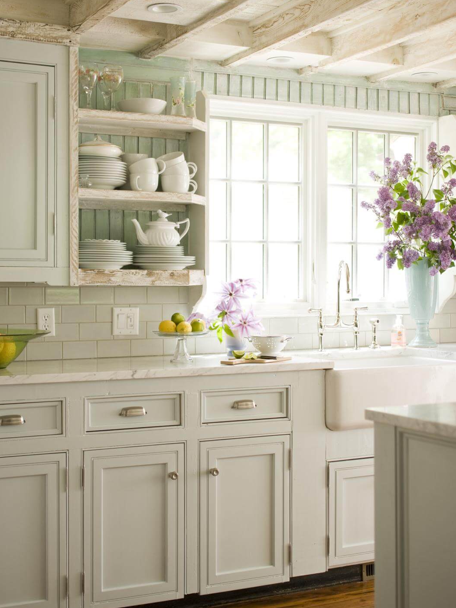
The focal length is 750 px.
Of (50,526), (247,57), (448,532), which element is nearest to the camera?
(448,532)

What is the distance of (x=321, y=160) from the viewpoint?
383cm

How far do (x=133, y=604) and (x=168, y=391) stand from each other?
2.63ft

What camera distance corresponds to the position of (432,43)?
3.43m

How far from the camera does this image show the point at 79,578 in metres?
2.74

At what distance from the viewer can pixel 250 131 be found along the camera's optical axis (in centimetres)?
374

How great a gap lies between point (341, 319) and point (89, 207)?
1.33 meters

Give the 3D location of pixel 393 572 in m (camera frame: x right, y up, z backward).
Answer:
(0.40, -0.65, -1.81)

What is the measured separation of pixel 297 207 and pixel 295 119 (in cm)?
44

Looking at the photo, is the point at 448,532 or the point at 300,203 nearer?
the point at 448,532

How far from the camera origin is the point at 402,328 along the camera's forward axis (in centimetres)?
375

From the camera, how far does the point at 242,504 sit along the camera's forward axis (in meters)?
2.96

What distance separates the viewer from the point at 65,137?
296 cm

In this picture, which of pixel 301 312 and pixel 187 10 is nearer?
pixel 187 10

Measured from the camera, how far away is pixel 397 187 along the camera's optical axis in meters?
3.71

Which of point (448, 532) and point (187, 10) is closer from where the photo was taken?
point (448, 532)

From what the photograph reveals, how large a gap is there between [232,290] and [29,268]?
879 millimetres

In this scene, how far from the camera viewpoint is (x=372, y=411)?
6.14ft

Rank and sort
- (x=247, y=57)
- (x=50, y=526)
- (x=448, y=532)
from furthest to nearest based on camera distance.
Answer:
(x=247, y=57) > (x=50, y=526) > (x=448, y=532)

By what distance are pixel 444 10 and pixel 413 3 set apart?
0.50ft

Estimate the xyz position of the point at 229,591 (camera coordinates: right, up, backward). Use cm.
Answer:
(1, -117, -305)

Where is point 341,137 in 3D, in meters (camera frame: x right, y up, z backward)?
(0.60, 0.88, -3.95)

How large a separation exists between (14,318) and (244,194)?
1.28 meters
